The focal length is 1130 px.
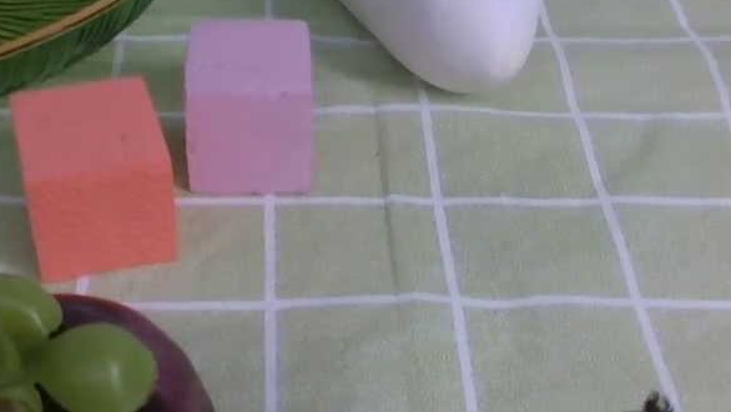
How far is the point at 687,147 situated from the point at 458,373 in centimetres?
11.6

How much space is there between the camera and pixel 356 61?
36.2cm

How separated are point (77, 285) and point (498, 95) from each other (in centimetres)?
14.4

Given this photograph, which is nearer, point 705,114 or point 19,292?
point 19,292

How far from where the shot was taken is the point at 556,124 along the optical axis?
346 mm

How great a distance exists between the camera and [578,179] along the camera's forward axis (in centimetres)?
32.8

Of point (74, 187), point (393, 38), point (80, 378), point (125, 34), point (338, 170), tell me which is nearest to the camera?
point (80, 378)

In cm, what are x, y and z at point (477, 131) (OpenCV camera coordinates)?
(3.3, -2.2, 34.0)

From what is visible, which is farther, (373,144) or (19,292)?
(373,144)

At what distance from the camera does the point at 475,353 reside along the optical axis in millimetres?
278

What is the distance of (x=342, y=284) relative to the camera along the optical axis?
29.2 cm

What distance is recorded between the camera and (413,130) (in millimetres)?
339

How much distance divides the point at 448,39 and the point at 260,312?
100 millimetres

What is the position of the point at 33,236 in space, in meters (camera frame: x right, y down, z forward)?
(-0.088, 0.008, 0.296)

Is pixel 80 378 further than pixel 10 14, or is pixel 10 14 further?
pixel 10 14

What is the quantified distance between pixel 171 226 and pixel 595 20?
6.95 inches

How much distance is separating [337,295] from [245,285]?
2.4 centimetres

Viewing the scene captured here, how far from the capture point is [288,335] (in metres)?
0.279

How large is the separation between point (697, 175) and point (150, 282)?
160 millimetres

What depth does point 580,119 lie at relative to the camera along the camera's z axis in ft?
1.143

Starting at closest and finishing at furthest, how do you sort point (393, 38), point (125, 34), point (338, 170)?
point (338, 170)
point (393, 38)
point (125, 34)

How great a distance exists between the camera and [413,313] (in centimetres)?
28.6

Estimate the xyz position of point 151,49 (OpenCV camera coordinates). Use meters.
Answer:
(-0.069, -0.050, 0.363)
